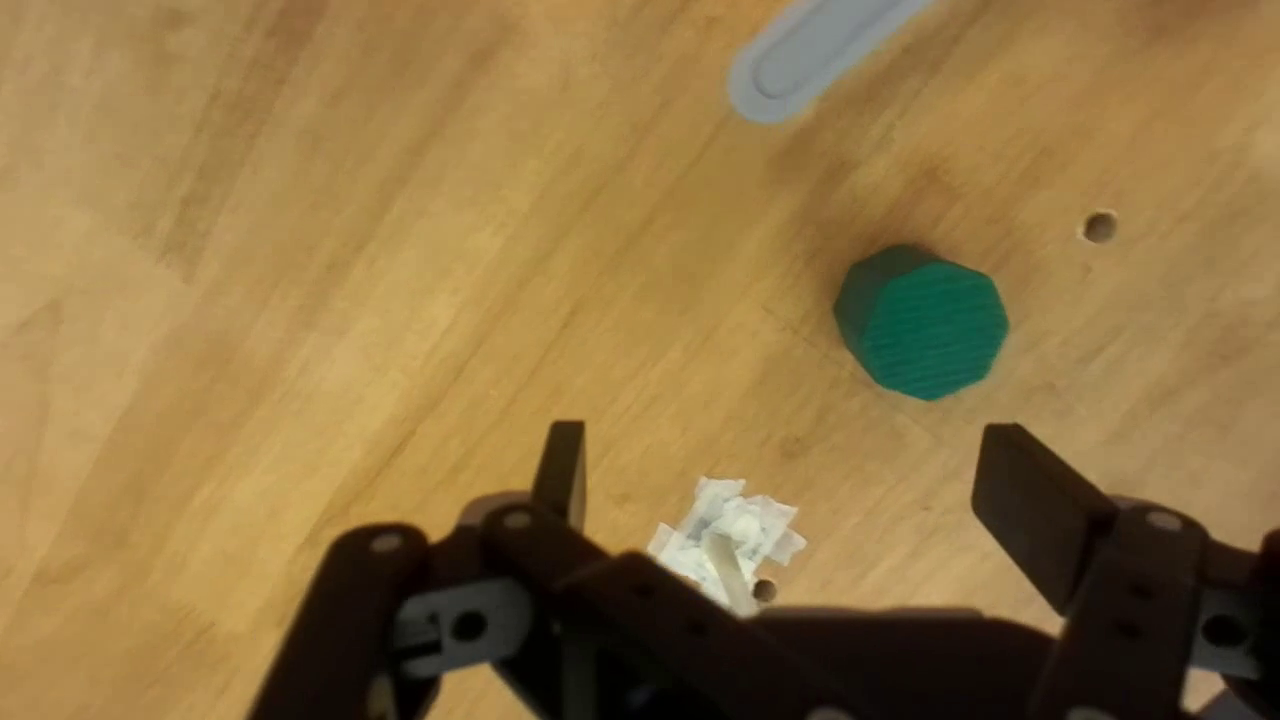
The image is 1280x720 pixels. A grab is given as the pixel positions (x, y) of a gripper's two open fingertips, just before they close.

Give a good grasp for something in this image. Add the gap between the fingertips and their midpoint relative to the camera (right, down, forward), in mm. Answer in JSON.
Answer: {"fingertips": [[840, 392], [966, 227]], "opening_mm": 61, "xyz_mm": [79, -16, 223]}

